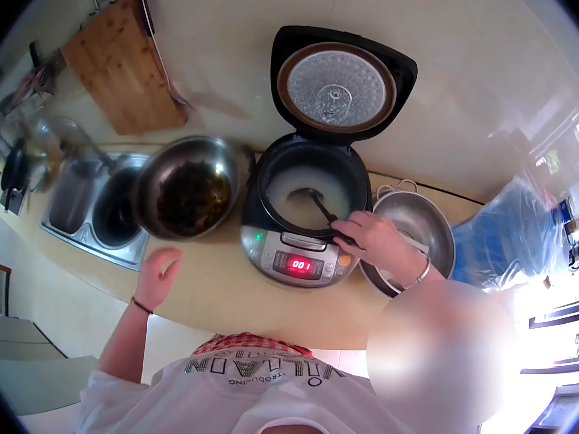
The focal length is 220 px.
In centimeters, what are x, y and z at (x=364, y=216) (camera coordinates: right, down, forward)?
(11.6, -0.1, 33.2)

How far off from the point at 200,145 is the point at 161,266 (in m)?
0.56

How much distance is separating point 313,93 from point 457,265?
0.60 m

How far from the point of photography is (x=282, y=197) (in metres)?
0.55

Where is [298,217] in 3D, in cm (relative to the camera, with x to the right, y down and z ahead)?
(2.1, 0.0, 54.4)

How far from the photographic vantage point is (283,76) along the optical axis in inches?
14.79

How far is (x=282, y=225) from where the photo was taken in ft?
1.37

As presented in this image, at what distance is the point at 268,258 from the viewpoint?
382mm

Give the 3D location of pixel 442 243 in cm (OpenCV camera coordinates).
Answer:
(46.7, 8.0, 56.5)

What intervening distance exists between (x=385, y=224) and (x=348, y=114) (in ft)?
0.87

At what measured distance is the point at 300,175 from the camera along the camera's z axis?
534 mm

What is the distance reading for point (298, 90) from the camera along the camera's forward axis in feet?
1.33

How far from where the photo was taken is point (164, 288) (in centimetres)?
33.3

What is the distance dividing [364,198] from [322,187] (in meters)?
0.12

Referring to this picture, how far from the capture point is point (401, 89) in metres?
0.33

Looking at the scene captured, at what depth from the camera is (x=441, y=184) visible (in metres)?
0.69
